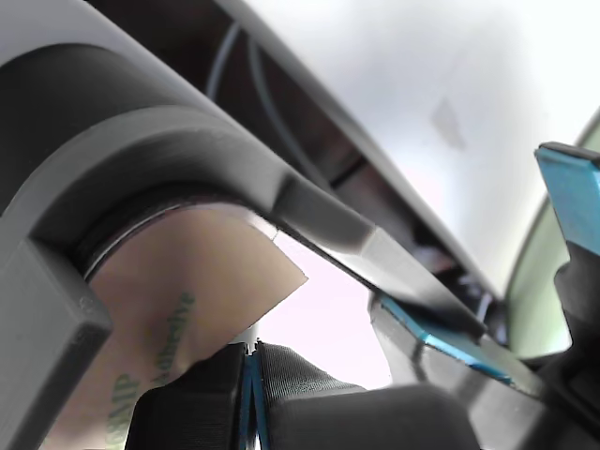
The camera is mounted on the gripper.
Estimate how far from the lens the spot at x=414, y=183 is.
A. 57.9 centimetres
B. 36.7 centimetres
B. 36.7 centimetres
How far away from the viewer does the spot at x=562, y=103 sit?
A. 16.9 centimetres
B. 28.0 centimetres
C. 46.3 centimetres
C. 46.3 centimetres
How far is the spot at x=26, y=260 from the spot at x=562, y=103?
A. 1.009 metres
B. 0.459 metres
B. 0.459 metres
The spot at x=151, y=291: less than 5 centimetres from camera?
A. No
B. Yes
A. No
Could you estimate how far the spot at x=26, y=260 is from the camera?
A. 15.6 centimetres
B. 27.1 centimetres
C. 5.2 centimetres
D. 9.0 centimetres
D. 9.0 centimetres
